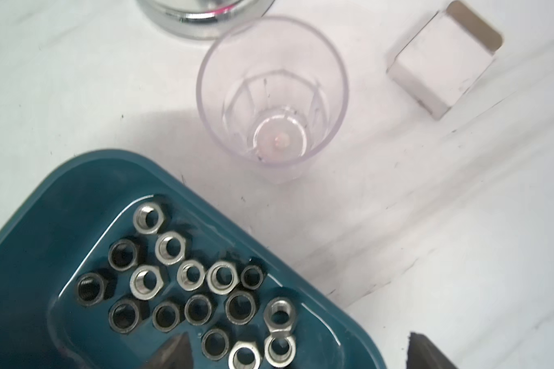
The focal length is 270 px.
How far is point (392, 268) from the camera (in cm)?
22.0
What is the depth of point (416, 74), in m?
0.22
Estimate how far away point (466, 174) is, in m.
0.23
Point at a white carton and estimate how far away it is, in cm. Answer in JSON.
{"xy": [443, 62], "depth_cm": 22.6}
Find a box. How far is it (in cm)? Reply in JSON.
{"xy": [2, 252], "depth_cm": 16.7}
